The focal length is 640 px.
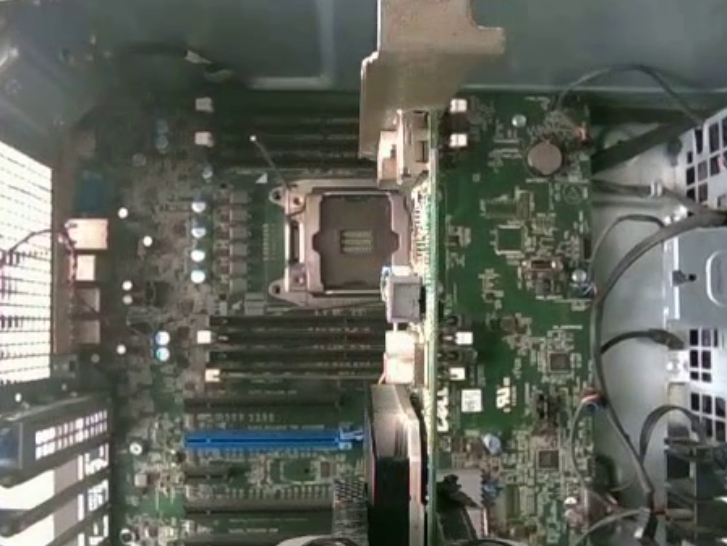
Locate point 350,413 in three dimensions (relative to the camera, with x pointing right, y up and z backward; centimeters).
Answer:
(-0.7, -8.3, -37.0)

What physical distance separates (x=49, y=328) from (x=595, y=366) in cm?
30.7

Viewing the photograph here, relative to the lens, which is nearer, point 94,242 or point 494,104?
point 94,242

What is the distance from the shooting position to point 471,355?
36.8 centimetres

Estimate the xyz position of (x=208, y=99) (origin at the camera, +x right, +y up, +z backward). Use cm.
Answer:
(-8.9, 9.9, -37.2)

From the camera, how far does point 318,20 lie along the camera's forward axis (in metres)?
0.305

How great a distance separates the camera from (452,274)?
14.99 inches

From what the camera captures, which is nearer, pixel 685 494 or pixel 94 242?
pixel 685 494

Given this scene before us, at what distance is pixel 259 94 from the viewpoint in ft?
1.268

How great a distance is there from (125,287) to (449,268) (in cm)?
18.8

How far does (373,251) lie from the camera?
379 mm

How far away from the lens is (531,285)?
38.2 cm

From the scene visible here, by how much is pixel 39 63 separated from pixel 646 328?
359 mm

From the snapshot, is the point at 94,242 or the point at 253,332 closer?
the point at 94,242

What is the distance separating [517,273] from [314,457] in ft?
0.534

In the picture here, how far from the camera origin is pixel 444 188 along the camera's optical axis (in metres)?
0.385

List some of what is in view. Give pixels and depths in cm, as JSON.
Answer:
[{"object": "motherboard", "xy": [518, 284], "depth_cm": 38.1}, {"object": "gpu", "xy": [403, 447], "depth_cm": 13.3}]

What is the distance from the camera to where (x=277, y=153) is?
38.4 centimetres
